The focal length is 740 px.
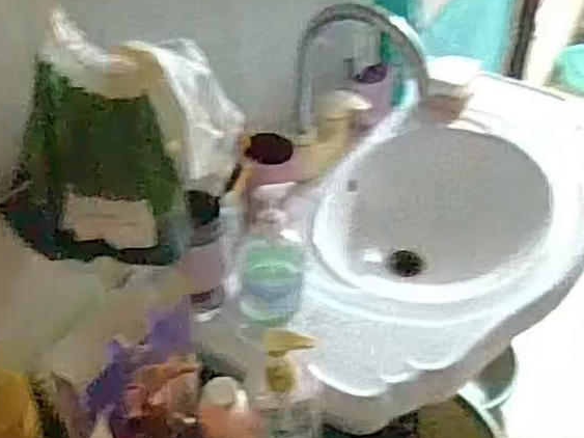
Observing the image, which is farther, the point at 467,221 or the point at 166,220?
the point at 467,221

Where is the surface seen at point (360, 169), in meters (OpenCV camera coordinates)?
(0.109, -0.078, 1.190)

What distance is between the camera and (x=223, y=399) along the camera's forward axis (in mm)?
804

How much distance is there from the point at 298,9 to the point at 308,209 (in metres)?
0.380

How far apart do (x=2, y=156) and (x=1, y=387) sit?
233 mm

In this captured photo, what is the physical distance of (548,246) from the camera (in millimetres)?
1040

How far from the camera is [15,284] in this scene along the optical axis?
787mm

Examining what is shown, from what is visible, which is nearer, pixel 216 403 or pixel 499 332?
pixel 216 403

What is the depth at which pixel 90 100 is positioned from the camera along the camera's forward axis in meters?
0.668

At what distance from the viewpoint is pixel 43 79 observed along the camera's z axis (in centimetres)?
65.9

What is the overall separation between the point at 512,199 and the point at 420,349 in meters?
0.439

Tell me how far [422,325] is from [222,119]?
0.352m

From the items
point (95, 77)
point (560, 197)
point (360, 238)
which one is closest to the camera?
point (95, 77)

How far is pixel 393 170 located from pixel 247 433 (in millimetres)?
559

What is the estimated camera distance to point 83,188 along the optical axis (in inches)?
27.67

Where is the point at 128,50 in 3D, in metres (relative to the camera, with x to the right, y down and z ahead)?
(-0.147, -0.150, 0.666)

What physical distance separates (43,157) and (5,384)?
0.752 ft

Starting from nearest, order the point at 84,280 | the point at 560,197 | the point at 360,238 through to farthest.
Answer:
1. the point at 84,280
2. the point at 560,197
3. the point at 360,238

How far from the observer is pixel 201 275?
2.943ft

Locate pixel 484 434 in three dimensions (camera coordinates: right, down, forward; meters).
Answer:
(0.314, 0.351, 1.201)

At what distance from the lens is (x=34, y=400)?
2.416ft

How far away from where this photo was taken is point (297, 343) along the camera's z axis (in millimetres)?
701

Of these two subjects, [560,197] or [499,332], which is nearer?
[499,332]
